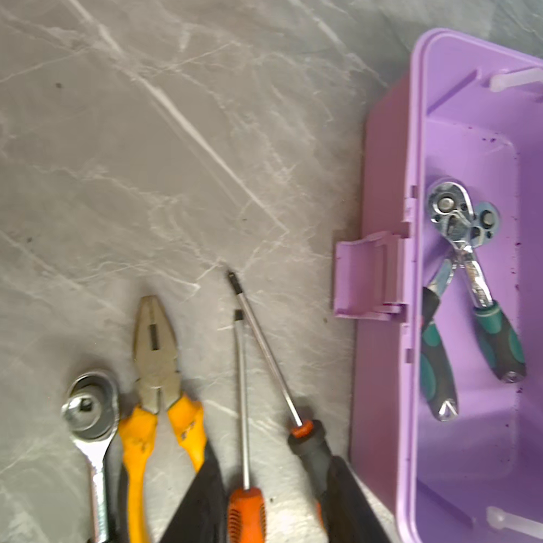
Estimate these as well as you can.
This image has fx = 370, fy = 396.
<question>Suppose I flip the picture like a mirror. Where does the orange screwdriver at (248, 532) land relative to the red-handled ratchet at (92, 401): right or left?</question>
<answer>Left</answer>
<question>To shift the view from the red-handled ratchet at (92, 401) toward the orange screwdriver at (248, 532), should the camera pan right or left?</question>
<answer>Right</answer>
<question>Taking the top-left corner as the origin, which would have the maximum y pixel coordinate, the red-handled ratchet at (92, 401) or the orange screwdriver at (248, 532)?</question>
<answer>The orange screwdriver</answer>
